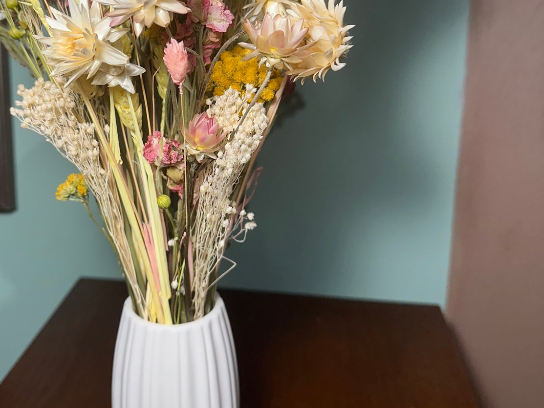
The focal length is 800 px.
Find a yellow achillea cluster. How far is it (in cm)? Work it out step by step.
Location: (241, 75)
Edge pixels: (212, 68), (280, 83)
Span in the image = √((280 - 212)² + (83 - 68)²) = 70 px
Physical span ≈ 4.5 cm
Depth = focal length × physical span / span in the image = 800 × 4.5 / 70 = 51.4 cm
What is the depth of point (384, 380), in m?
0.731
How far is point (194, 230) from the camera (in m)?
0.542
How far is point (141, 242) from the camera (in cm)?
54.8
